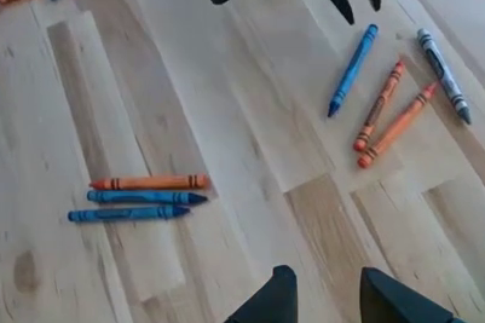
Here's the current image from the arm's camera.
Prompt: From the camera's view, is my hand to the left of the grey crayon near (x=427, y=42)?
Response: Yes.

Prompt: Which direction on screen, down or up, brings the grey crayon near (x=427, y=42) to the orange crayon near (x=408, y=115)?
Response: Down.

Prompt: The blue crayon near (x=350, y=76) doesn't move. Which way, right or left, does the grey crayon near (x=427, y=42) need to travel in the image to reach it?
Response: Left.

